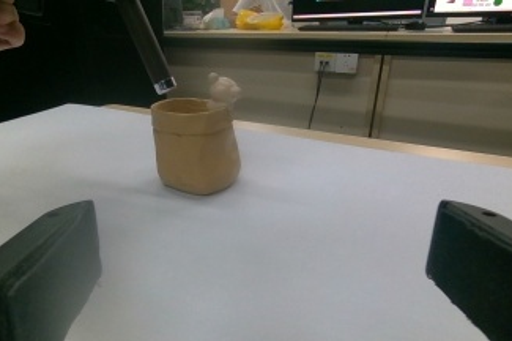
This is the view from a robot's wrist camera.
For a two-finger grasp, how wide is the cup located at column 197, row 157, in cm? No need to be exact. approx. 7 cm
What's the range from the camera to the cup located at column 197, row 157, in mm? approx. 309 mm
